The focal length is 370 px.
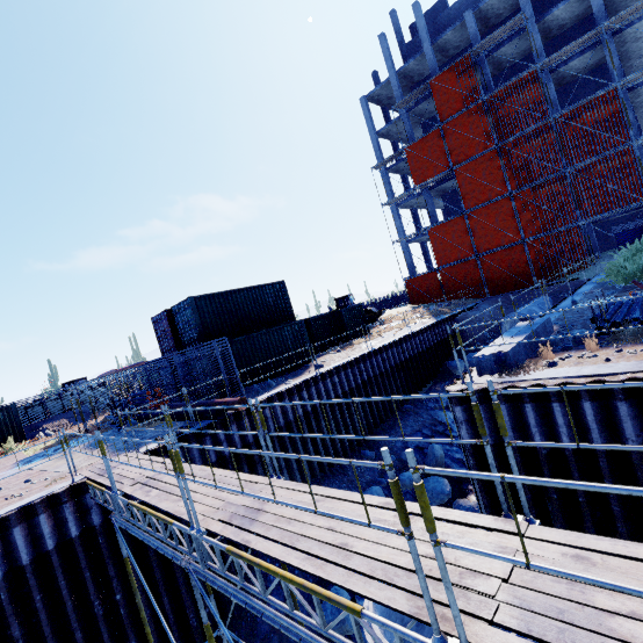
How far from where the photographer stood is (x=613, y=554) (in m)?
2.81

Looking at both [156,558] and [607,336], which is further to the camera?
[156,558]

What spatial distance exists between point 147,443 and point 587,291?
19.8 meters

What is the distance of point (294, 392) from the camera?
50.5 ft

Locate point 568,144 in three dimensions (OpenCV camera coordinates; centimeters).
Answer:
(1803, -1291, 2630)

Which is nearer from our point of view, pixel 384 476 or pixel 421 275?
pixel 384 476

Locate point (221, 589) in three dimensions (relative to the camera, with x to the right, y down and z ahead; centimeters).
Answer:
(-132, 355, 501)

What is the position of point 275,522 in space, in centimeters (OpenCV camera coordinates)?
(-58, 261, 485)

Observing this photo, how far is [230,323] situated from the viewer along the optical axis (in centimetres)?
1991

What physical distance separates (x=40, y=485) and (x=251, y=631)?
774 centimetres

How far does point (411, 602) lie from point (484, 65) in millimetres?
38838

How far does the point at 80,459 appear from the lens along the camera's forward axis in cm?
1328

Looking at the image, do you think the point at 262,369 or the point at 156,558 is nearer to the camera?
the point at 156,558

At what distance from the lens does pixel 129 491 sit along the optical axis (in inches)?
313

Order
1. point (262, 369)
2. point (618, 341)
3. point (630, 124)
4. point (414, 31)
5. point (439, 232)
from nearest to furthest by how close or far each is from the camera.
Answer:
point (618, 341) → point (262, 369) → point (630, 124) → point (439, 232) → point (414, 31)

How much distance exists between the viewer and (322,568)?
3725mm

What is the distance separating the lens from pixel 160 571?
36.2ft

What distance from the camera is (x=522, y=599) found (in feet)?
8.77

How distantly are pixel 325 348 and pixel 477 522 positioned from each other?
21.5 metres

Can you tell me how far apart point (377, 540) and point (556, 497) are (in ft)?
17.7

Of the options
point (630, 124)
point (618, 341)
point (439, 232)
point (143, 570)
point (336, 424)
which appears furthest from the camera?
point (439, 232)

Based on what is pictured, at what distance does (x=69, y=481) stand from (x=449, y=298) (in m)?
31.9

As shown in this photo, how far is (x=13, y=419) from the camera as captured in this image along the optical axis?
77.2 feet
